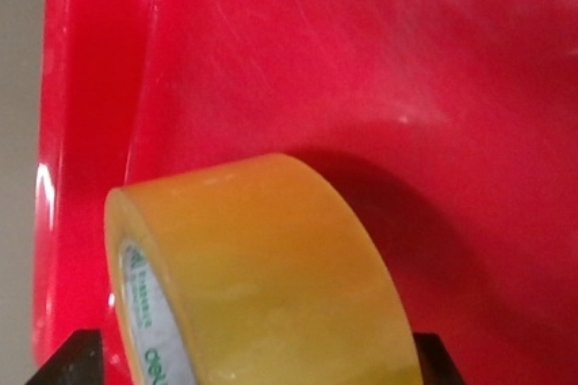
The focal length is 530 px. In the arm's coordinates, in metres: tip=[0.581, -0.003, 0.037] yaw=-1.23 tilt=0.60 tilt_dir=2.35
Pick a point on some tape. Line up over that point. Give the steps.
Tape: at (271, 351)
Spot straight below the gripper: (320, 284)
Offset right in the image ≈ 0.025 m, after correcting for the viewing angle (in raw pixels, the point is left of the landing spot)
Offset up in the image ≈ 0.032 m, after correcting for the viewing angle (in raw pixels, the point is below the landing spot)
Image right, in the arm's axes = (cos(yaw), sin(yaw)) = (cos(-1.23), sin(-1.23)) = (0.334, -0.942)
Image up, in the arm's axes = (-sin(yaw), cos(yaw)) = (0.942, 0.334)
Move = offset right · image right + offset up · image up = 0.025 · (0.334, -0.942) + 0.032 · (0.942, 0.334) = (0.038, -0.013) m
New position = tip + move = (0.581, -0.003) + (0.038, -0.013) = (0.619, -0.016) m
Distance to move = √(0.038² + (-0.013)²) = 0.040 m
Lined up before moving (within 0.02 m)? 0.040 ≥ 0.02, so no
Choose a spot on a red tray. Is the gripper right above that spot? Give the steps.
Red tray: at (470, 20)
Spot straight below the gripper: (320, 284)
Offset right in the image ≈ 0.045 m
Offset up in the image ≈ 0.098 m
Image right, in the arm's axes = (cos(yaw), sin(yaw)) = (cos(-1.23), sin(-1.23)) = (0.334, -0.942)
Image up, in the arm's axes = (-sin(yaw), cos(yaw)) = (0.942, 0.334)
Move = offset right · image right + offset up · image up = 0.045 · (0.334, -0.942) + 0.098 · (0.942, 0.334) = (0.107, -0.010) m
New position = tip + move = (0.581, -0.003) + (0.107, -0.010) = (0.688, -0.013) m
Distance to move = √(0.107² + (-0.010)²) = 0.107 m
Lined up (within 0.02 m)? 0.107 ≥ 0.02, so no
